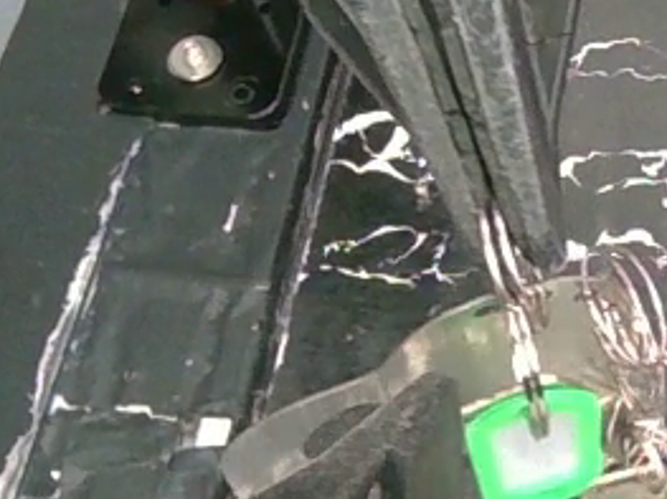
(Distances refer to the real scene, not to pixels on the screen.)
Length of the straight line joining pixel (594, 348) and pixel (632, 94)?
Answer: 26.4cm
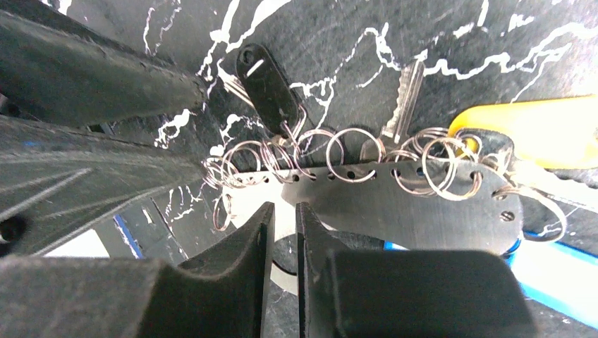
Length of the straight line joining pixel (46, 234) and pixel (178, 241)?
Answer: 13.0cm
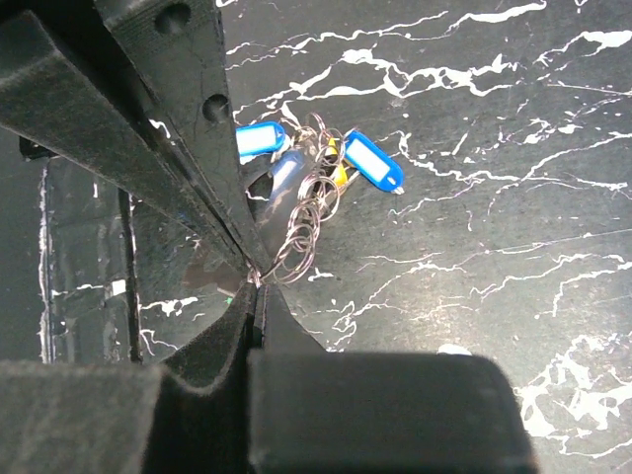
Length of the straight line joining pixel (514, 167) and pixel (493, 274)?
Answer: 7.1cm
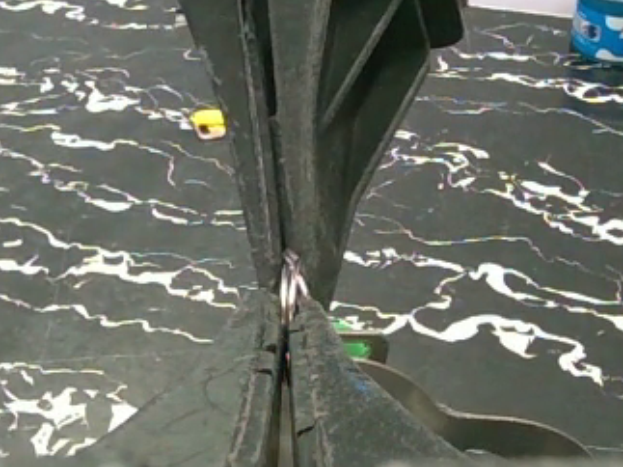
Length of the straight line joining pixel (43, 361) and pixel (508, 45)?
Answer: 43.9cm
